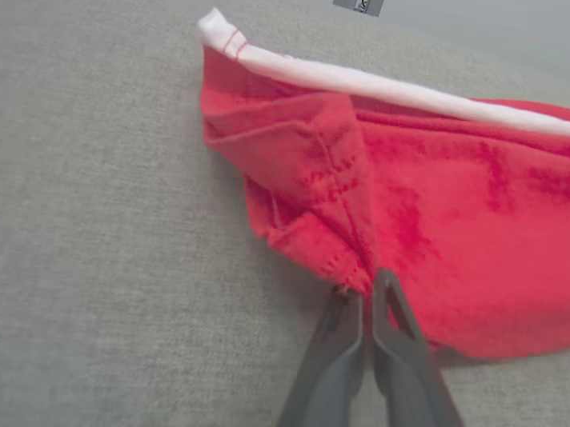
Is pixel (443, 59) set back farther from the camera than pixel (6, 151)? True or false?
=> true
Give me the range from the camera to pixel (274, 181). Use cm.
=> 12.0 centimeters
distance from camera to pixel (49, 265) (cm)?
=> 12.2 centimeters
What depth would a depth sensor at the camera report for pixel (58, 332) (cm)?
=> 11.0 centimeters
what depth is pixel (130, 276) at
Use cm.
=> 12.3 centimeters
